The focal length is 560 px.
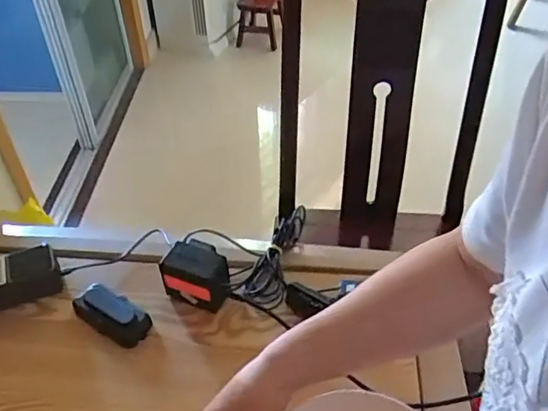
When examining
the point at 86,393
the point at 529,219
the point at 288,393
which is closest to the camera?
the point at 529,219

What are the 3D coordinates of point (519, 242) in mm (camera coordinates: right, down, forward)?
(163, 25, 381)

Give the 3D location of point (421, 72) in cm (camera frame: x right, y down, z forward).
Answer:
(30.1, -27.2, 116.8)

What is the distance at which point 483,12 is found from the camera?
3.603ft

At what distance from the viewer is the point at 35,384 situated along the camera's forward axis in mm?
657

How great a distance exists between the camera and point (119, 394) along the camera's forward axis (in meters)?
0.644

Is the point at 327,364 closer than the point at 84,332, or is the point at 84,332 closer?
the point at 327,364

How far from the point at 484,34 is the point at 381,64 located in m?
0.205

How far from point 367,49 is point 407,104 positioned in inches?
6.56

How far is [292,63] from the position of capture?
3.851 feet

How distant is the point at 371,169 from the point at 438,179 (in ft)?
0.521

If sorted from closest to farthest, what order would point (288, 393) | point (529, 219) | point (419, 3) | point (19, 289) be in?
point (529, 219), point (288, 393), point (19, 289), point (419, 3)

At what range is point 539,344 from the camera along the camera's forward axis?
12.63 inches

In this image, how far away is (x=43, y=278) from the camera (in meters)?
0.734

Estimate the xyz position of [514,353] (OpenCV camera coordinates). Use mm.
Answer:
(144, 89, 342)

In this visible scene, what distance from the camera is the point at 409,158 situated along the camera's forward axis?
1275 mm

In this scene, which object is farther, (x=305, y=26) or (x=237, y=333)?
(x=305, y=26)

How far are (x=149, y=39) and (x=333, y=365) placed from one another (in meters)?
2.284

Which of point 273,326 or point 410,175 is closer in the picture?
point 273,326

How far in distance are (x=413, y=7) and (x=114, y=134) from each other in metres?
1.715

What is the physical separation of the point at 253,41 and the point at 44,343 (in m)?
2.389

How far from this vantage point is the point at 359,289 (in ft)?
1.631

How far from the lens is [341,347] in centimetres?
48.0
